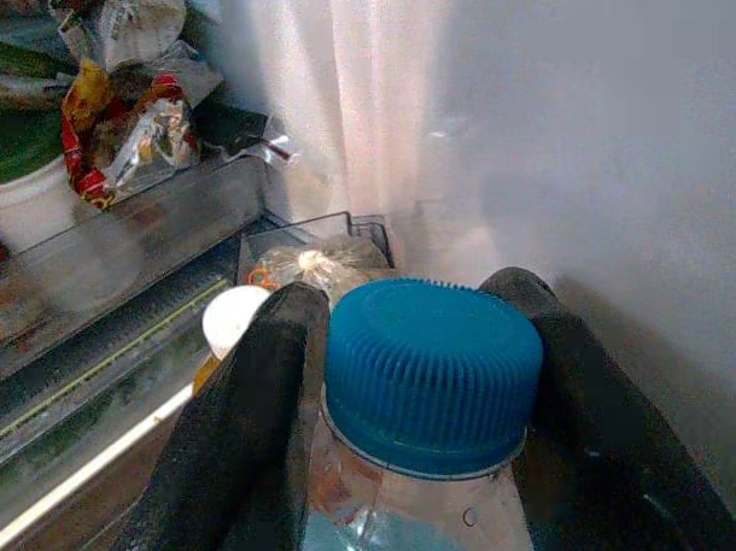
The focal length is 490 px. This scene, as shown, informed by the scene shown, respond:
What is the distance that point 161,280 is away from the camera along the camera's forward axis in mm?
481

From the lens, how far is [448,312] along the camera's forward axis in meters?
0.077

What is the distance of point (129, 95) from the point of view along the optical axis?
15.94 inches

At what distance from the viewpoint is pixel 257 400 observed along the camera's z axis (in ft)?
0.205

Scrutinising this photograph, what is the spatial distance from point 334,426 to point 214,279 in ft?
1.462

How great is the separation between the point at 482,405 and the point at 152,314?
1.500 feet

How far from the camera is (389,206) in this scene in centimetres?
35.3

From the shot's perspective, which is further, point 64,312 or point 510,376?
point 64,312

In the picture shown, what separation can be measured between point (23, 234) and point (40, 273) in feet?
0.105

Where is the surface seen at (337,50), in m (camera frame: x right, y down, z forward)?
(-0.020, -0.147, 0.317)

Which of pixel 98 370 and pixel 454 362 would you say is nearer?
pixel 454 362

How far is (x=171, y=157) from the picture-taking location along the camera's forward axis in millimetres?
411

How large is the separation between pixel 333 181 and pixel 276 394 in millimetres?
374

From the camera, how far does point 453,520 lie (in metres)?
0.074

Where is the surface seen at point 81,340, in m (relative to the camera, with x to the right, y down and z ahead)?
(-0.257, 0.059, 0.442)

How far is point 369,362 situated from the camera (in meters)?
0.069

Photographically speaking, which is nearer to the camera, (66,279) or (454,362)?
(454,362)
